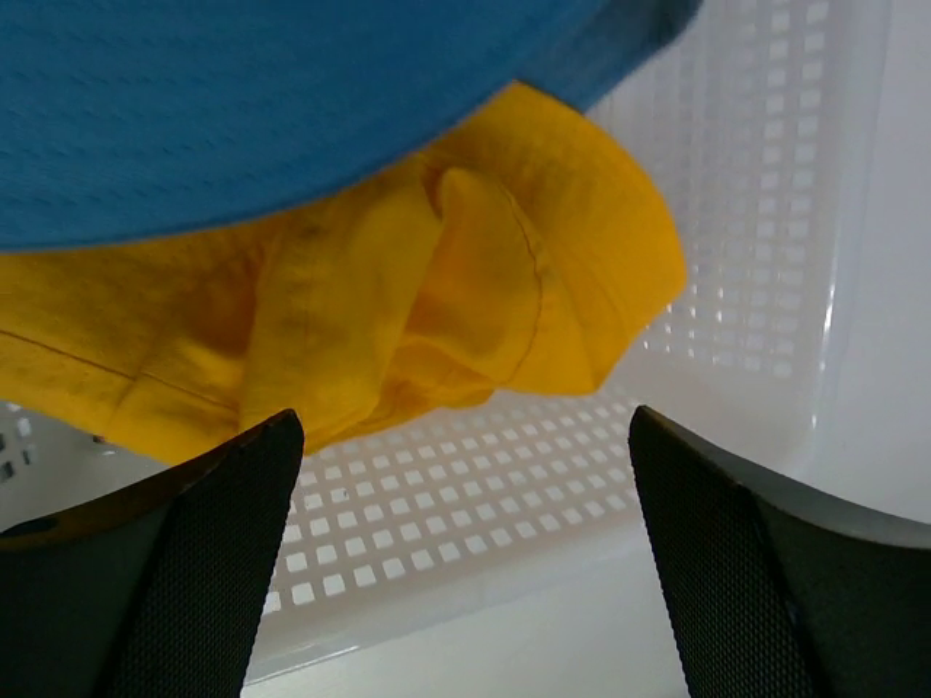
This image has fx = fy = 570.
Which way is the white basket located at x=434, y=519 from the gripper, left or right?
left
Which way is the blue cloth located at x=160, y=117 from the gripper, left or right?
left
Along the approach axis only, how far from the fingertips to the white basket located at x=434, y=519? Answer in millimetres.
10
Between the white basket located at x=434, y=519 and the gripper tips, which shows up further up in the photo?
the gripper tips
